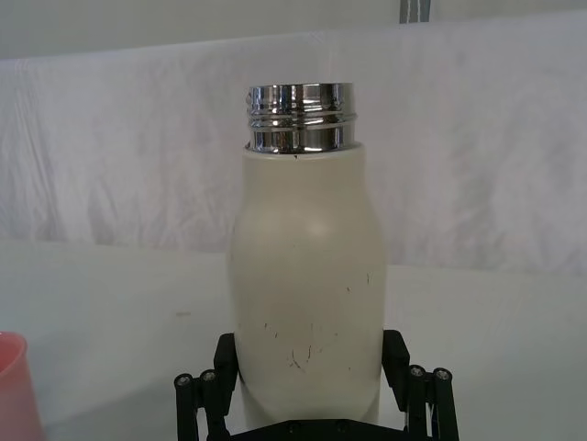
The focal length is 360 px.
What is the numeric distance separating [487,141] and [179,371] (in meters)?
0.462

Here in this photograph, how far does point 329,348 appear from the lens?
0.133 meters

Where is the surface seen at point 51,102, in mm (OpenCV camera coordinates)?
(-422, -214, 618)

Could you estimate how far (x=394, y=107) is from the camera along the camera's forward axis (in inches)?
19.37

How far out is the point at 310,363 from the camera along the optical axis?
134 millimetres

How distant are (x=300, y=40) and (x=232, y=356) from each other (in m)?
0.458

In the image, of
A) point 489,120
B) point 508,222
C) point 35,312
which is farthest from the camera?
point 508,222

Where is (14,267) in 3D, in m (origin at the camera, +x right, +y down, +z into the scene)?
(-0.430, 0.063, 0.546)

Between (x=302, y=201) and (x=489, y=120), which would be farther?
(x=489, y=120)

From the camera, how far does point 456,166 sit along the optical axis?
1.637 ft

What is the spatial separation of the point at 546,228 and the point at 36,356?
63.0cm

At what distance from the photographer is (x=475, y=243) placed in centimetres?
52.6

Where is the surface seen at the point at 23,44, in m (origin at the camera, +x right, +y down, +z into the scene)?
(-0.661, -0.440, 0.868)

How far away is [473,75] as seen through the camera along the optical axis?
459 mm

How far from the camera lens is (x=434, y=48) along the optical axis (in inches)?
18.07

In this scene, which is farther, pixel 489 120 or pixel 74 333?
pixel 489 120

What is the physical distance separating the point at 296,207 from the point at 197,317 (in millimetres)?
312

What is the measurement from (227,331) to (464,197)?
1.213 feet

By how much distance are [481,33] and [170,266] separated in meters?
0.514

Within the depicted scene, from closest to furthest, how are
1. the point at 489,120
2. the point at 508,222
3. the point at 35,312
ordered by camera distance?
the point at 35,312
the point at 489,120
the point at 508,222

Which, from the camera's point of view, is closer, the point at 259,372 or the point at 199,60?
the point at 259,372

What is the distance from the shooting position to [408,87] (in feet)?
1.574

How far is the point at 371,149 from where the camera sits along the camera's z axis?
0.517 meters
